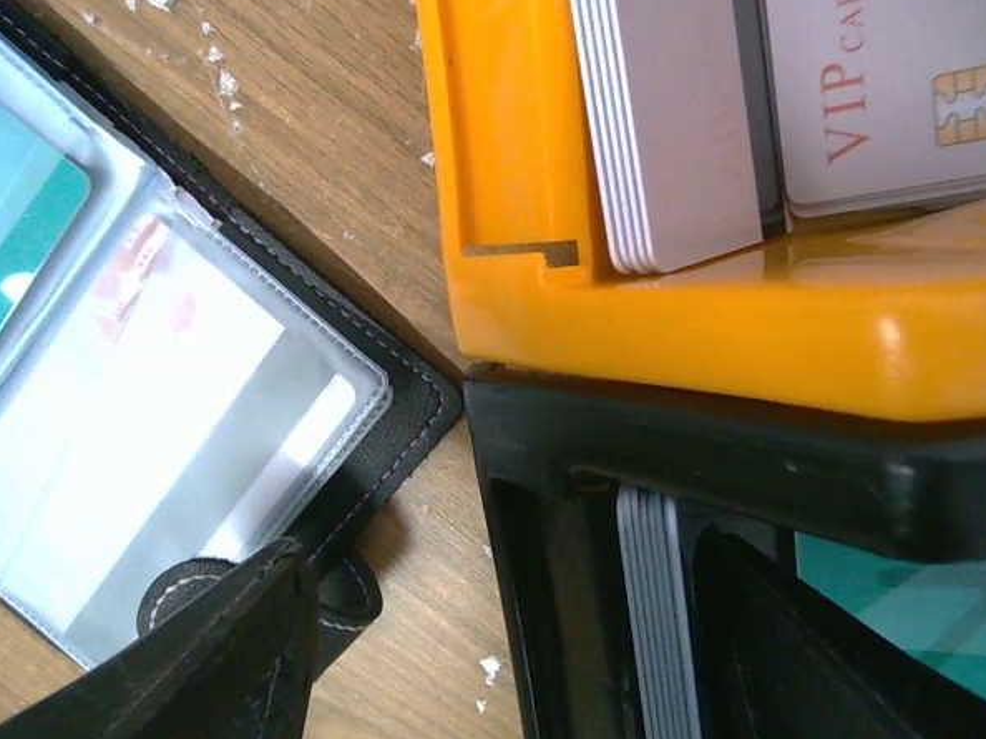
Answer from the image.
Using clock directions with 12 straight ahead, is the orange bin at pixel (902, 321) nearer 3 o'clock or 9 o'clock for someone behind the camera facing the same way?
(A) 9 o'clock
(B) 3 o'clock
(B) 3 o'clock
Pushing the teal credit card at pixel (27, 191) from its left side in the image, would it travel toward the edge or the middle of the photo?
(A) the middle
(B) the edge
(A) the middle
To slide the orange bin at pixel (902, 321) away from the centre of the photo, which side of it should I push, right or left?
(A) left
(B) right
(A) left
